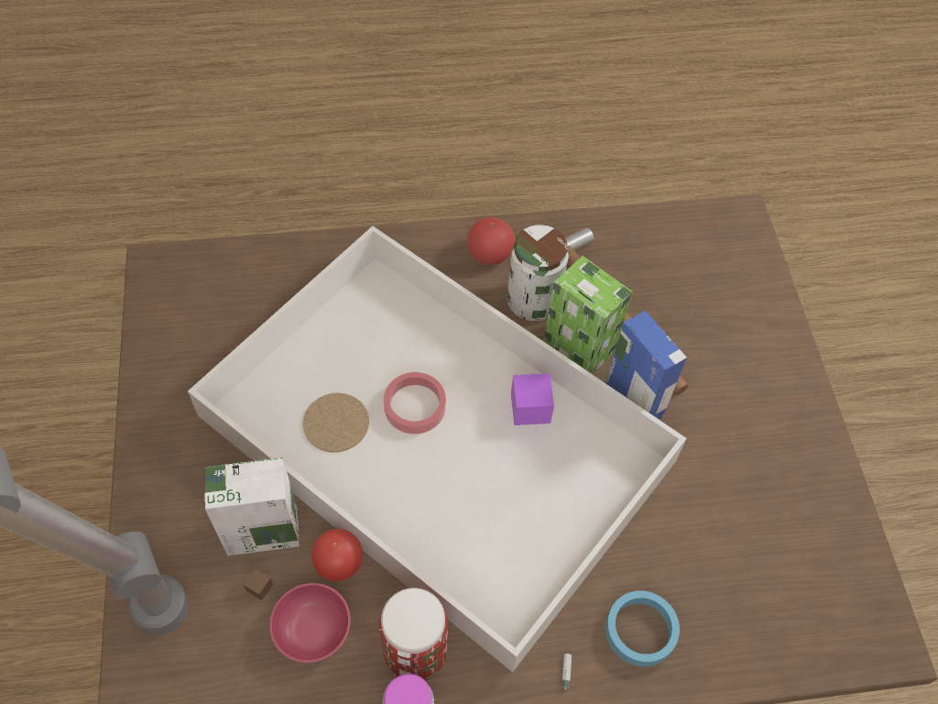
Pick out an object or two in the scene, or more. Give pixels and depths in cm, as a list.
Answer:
- box [646, 365]: 142.6 cm
- cube [258, 584]: 136.2 cm

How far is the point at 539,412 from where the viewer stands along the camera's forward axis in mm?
1500

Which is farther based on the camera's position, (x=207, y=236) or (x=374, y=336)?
(x=207, y=236)

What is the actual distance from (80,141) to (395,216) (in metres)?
0.91

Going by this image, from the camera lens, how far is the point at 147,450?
4.893 ft

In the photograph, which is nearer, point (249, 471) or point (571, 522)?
point (249, 471)

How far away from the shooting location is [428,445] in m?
1.50

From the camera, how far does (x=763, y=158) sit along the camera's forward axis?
281.4 centimetres

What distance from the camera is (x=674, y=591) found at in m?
1.40

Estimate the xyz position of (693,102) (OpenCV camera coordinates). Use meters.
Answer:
(0.650, -0.722, 2.922)

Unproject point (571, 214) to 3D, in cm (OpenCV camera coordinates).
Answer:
(17.7, -23.9, 175.4)

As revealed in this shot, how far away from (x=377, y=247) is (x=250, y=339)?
0.901ft

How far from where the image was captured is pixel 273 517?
1.32 meters

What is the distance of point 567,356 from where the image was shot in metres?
1.59

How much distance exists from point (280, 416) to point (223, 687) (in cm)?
39.9

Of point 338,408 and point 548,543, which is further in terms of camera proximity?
point 338,408

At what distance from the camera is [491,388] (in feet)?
5.12

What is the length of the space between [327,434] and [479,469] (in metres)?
0.23
